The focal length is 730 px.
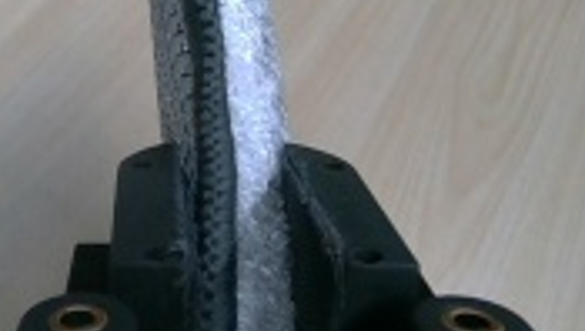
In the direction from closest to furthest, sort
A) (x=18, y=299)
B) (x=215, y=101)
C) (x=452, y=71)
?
(x=215, y=101), (x=18, y=299), (x=452, y=71)

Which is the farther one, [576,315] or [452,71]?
[452,71]

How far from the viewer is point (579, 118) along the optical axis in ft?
1.05

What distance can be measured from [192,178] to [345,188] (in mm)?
20

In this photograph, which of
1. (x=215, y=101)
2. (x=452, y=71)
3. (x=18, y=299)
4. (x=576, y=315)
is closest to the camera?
(x=215, y=101)

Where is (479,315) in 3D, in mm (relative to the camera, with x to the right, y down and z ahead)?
(18, 15, 76)

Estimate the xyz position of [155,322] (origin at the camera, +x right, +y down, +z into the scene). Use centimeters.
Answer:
(-1.5, 1.7, 7.8)

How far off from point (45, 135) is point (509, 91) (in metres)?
0.19

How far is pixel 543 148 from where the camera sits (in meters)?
0.30

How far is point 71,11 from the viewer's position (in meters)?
0.24

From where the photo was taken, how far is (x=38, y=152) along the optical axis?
21.0 centimetres

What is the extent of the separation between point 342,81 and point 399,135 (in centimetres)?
2.9

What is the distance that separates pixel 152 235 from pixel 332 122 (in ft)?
0.61

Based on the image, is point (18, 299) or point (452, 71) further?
point (452, 71)

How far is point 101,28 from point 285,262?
0.18 meters

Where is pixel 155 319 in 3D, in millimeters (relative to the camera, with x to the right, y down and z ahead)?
(-15, 17, 78)

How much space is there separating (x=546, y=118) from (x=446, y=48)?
48mm

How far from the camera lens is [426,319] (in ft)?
0.25

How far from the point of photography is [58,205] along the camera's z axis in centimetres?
20.3

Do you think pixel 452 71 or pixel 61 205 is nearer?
pixel 61 205

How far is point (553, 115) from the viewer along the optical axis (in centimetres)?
31.4

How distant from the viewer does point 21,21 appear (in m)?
0.23

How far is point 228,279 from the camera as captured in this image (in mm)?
89
